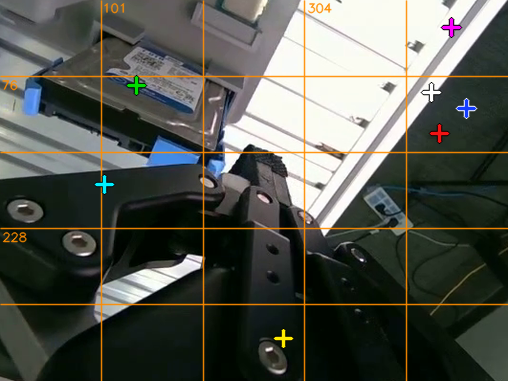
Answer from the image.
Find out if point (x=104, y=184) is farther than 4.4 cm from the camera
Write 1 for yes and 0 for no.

1

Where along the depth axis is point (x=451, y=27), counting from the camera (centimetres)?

33.0 cm

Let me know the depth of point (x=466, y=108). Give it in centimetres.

122.7 cm

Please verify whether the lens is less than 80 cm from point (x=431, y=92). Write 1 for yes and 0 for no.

1

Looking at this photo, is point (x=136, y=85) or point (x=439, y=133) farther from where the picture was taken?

point (x=439, y=133)

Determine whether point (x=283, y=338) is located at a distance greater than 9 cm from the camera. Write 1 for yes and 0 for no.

0

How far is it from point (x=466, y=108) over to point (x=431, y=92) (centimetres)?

102.0 cm

